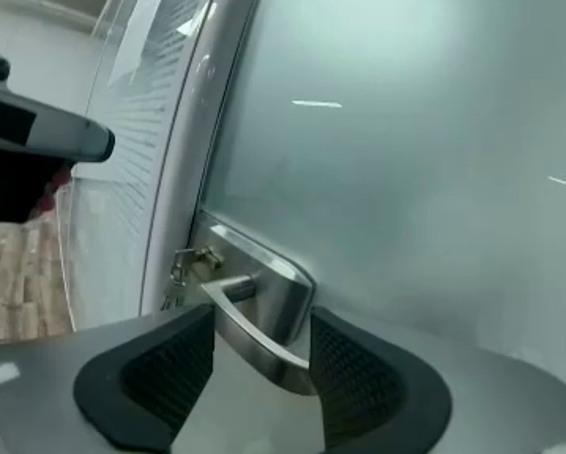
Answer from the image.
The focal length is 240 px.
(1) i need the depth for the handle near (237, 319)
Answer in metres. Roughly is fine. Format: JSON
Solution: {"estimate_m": 0.13}
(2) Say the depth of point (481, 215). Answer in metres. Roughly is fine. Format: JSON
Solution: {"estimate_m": 0.09}
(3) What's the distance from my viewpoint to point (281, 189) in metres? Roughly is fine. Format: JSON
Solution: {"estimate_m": 0.16}
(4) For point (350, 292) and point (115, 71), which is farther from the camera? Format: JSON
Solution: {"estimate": "point (115, 71)"}
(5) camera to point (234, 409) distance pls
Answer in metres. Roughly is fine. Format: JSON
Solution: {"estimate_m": 0.20}
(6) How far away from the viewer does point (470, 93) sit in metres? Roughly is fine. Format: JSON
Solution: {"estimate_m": 0.09}
